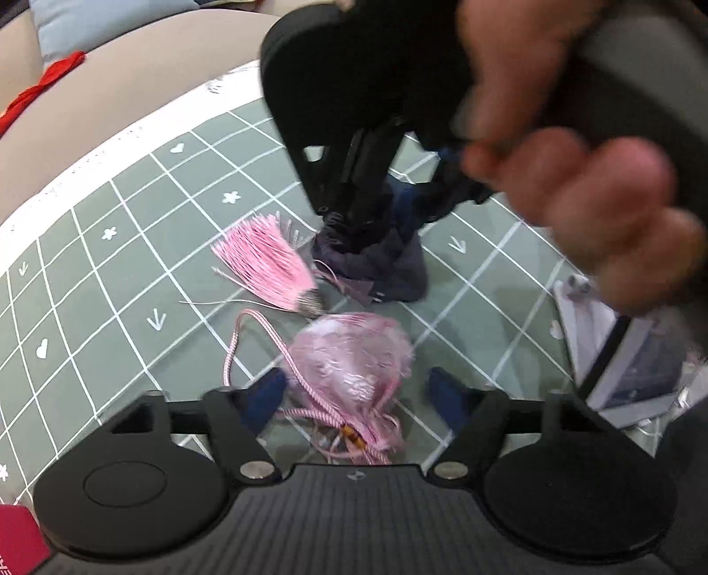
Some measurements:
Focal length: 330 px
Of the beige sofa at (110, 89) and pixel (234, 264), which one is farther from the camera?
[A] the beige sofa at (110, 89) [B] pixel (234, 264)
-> A
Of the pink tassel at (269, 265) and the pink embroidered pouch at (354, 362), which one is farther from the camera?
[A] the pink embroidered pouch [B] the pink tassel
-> B
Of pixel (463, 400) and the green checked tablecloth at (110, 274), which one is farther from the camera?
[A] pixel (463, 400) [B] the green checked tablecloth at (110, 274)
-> B
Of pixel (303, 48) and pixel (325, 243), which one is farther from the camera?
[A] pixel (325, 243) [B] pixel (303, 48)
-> A
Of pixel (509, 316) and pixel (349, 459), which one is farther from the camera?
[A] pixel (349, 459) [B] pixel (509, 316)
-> B
